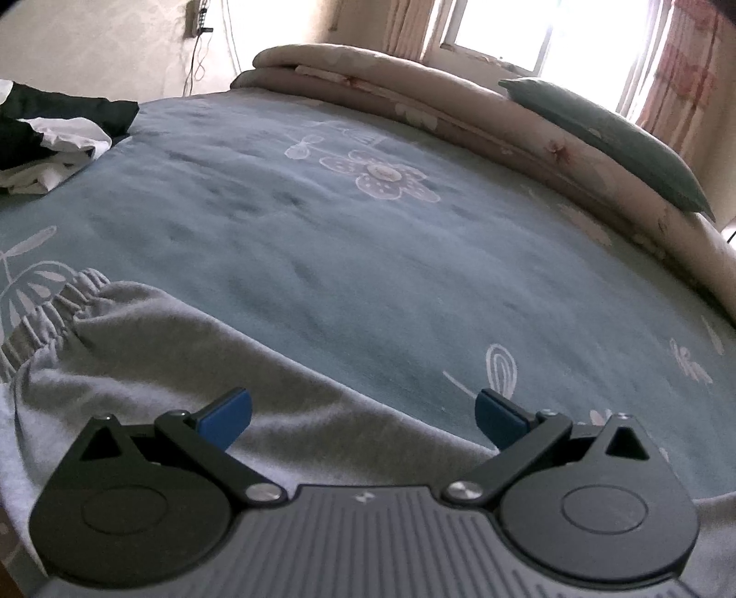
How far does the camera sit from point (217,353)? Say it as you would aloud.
One hundred sixty-nine millimetres.

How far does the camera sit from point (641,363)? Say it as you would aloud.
Two hundred eighty-nine millimetres.

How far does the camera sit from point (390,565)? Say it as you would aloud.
Forty-two millimetres.

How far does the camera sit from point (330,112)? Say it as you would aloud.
Seven hundred twenty-five millimetres.

